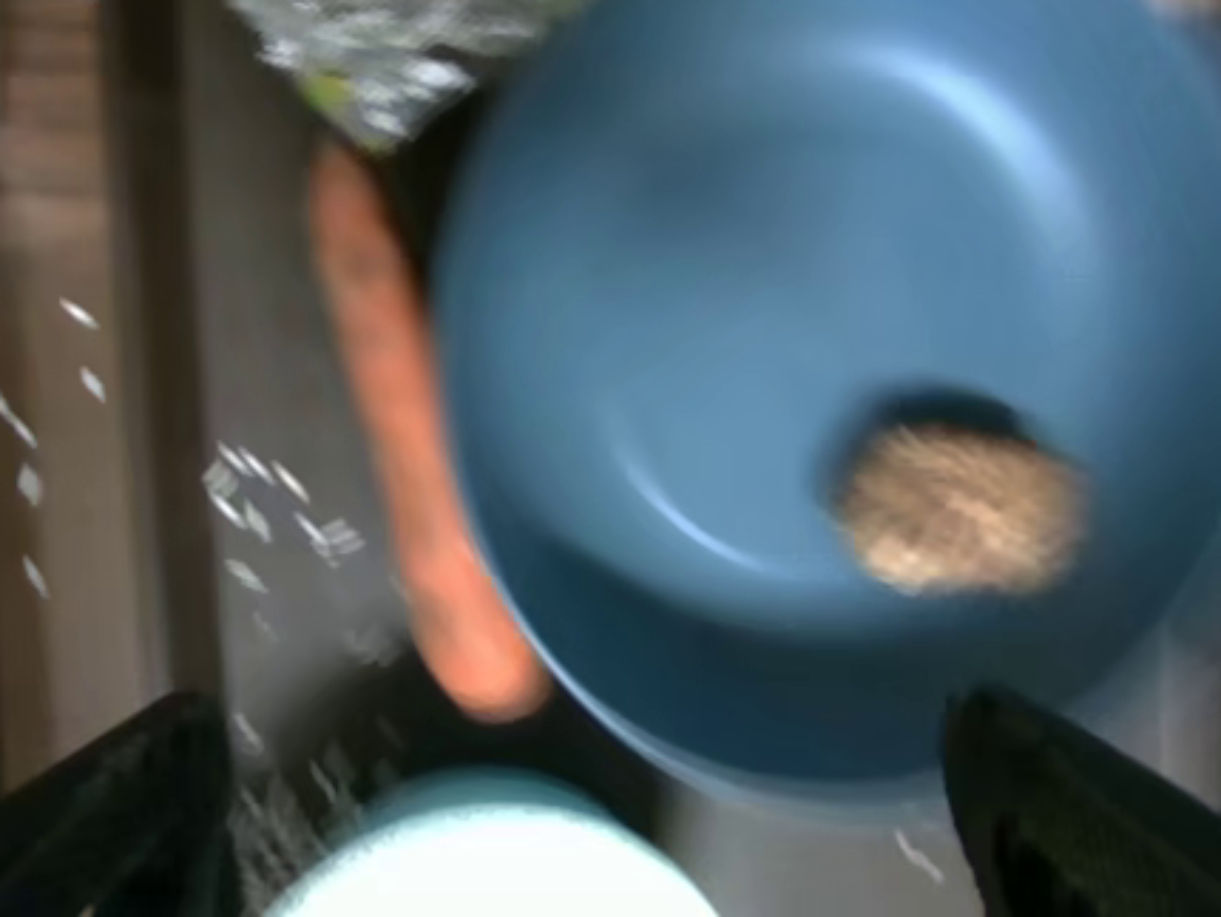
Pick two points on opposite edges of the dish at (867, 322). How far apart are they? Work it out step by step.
Physical size: about 19.7 cm
Edges: (525, 625), (1181, 34)
Size in the image = sqrt((1181 - 525)^2 + (625 - 34)^2) = 883 px
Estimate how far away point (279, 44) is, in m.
0.214
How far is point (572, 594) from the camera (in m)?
0.208
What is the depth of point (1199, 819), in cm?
6.5
